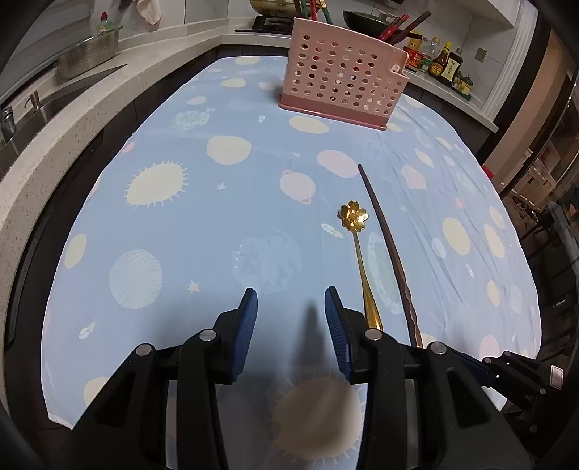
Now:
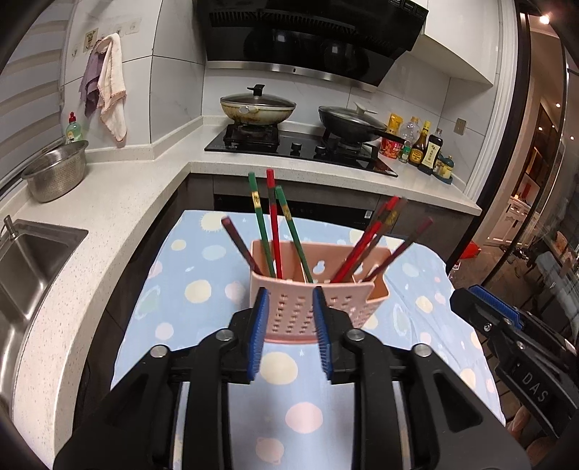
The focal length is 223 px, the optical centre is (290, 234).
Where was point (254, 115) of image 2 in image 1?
[283, 7]
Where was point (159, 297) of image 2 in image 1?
[193, 90]
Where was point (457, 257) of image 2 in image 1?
hidden
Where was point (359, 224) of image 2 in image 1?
hidden
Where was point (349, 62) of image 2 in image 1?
out of view
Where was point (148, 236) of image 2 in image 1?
[184, 70]
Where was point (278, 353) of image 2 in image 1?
[309, 118]
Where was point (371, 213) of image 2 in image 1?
hidden
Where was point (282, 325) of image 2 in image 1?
[316, 83]
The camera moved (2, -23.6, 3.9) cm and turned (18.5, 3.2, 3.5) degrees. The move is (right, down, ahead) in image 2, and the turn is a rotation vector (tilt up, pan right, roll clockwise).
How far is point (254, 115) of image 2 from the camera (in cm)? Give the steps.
Same point in image 1: (283, 7)
Lens distortion: too large to triangulate
Estimated depth ≈ 73.3 cm
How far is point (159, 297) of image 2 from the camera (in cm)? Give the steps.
Same point in image 1: (193, 90)
Lens distortion: too large to triangulate
Estimated depth ≈ 31.2 cm
